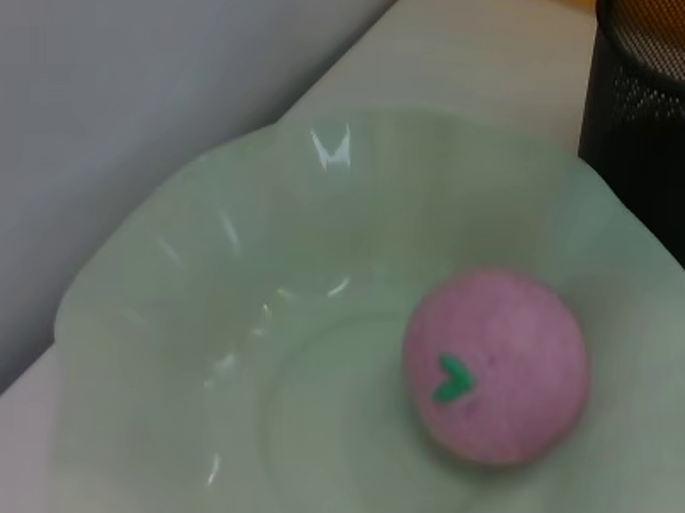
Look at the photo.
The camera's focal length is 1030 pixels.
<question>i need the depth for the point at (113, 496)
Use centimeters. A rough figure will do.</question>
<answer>approximately 35 centimeters</answer>
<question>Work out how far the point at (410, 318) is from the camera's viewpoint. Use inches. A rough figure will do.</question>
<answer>approximately 15 inches</answer>
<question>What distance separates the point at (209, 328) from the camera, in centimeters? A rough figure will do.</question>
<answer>approximately 40 centimeters</answer>
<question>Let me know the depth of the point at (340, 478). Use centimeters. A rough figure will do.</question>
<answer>approximately 38 centimeters</answer>
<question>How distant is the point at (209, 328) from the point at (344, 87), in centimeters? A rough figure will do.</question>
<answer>approximately 15 centimeters</answer>
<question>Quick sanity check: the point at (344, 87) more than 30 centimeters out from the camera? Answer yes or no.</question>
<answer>yes</answer>
